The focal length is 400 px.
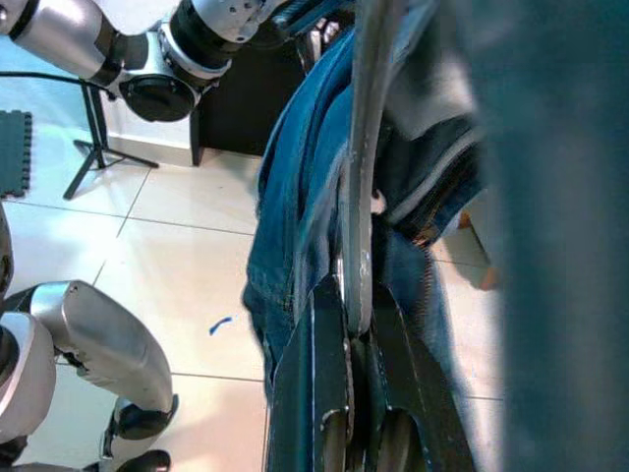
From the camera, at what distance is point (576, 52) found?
0.088 meters

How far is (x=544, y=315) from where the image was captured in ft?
0.309

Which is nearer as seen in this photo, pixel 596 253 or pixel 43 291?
pixel 596 253

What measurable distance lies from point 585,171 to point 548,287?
27 millimetres

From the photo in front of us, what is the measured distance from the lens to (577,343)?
87 millimetres

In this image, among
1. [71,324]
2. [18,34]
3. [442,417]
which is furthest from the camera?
[71,324]

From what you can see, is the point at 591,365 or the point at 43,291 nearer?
the point at 591,365

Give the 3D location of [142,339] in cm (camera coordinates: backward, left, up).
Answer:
(-51.9, 22.1, -14.2)

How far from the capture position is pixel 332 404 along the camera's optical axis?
63 millimetres

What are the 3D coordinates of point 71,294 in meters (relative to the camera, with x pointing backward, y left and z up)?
(-0.430, 0.259, -0.069)

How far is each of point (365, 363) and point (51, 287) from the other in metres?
0.462

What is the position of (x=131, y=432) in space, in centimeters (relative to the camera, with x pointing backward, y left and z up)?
(-63.3, 28.7, -32.0)

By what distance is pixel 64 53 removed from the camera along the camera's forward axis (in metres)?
0.314

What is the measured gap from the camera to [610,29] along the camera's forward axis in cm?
8.0

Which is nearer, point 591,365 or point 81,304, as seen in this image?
point 591,365

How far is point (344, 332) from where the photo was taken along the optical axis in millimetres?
76

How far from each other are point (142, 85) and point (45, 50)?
0.231ft

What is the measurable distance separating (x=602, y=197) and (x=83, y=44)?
0.364 meters

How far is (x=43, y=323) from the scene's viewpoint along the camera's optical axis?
15.92 inches

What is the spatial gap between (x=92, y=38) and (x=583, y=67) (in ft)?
1.139

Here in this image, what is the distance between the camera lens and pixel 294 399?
0.219 feet

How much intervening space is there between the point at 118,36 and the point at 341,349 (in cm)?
35.9

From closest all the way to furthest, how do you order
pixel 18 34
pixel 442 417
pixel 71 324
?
pixel 442 417
pixel 18 34
pixel 71 324
